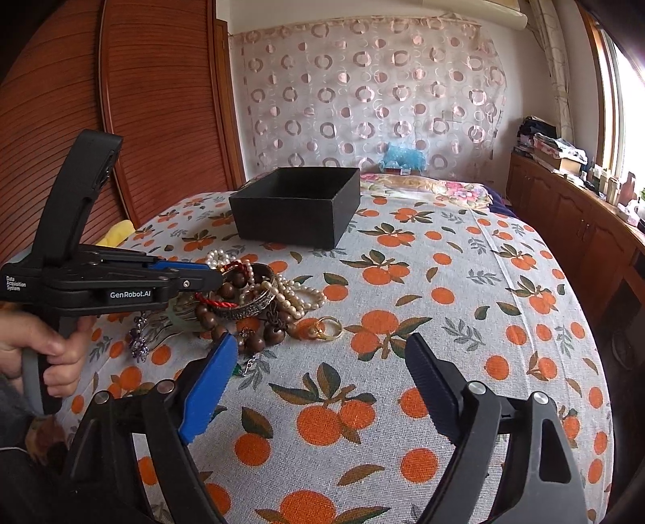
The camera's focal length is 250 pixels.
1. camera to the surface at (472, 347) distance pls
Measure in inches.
5.9 inches
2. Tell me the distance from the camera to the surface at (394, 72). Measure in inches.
56.1 inches
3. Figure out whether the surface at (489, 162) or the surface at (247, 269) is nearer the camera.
the surface at (247, 269)
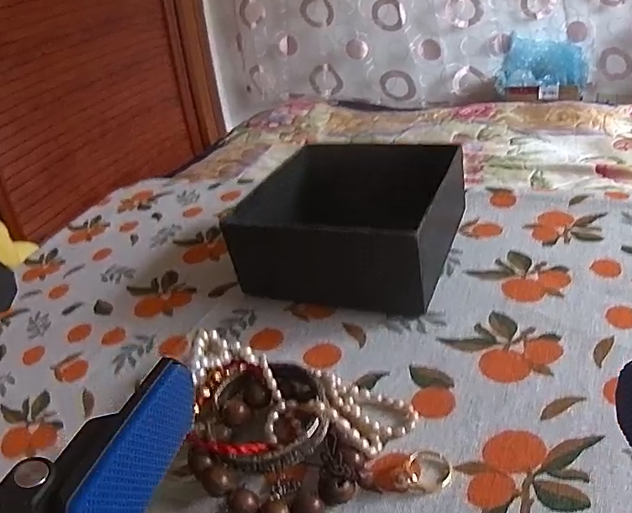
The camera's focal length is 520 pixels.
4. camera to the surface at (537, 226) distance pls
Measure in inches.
13.6 inches
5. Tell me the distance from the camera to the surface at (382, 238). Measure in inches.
10.7 inches
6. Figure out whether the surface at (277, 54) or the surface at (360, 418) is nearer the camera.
the surface at (360, 418)
